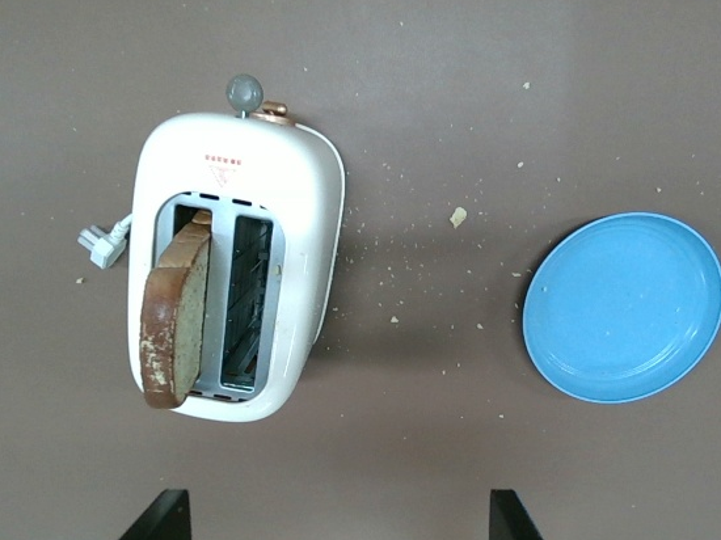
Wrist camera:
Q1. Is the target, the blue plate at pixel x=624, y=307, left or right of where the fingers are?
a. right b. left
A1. a. right

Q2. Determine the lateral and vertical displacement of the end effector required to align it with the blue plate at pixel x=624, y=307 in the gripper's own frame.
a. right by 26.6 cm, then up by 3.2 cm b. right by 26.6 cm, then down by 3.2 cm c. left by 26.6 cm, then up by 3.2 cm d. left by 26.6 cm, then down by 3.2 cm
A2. a. right by 26.6 cm, then up by 3.2 cm

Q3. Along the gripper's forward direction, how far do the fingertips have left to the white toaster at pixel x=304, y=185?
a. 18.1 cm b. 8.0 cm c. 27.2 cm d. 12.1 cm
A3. a. 18.1 cm

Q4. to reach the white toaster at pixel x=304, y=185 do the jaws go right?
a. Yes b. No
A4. b. No

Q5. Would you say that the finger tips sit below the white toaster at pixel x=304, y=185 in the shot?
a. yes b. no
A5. a. yes

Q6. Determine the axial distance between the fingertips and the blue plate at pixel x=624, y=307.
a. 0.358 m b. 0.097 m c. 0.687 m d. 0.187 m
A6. a. 0.358 m

